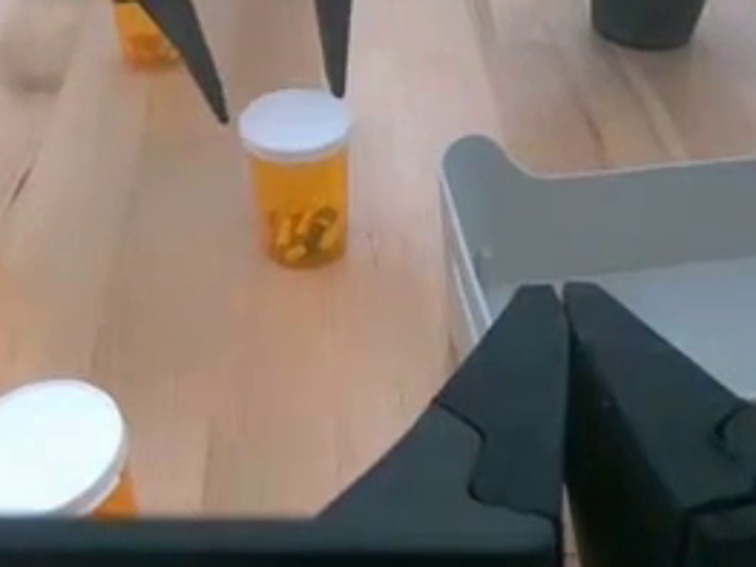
### Let's figure out how wide the pill bottle at (297, 122) is. Answer in m.
I'd estimate 0.037 metres.

### Looking at this photo, what's the depth of the pill bottle at (297, 122)? Answer in m.
0.381 metres from the camera.

### Find the distance between the white cap at (41, 450) and the camera. Answer in m.
The camera is 0.252 metres from the white cap at (41, 450).

